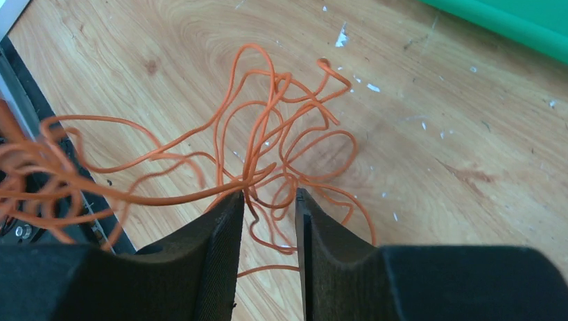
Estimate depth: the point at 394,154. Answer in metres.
approx. 0.174 metres
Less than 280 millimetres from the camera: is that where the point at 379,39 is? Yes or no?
yes
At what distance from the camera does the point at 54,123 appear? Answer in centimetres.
approx. 31.7 centimetres
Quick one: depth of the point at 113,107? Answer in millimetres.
approx. 281 millimetres
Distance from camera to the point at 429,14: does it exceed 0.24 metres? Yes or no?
no
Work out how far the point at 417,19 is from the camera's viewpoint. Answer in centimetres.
approx. 18.1 centimetres
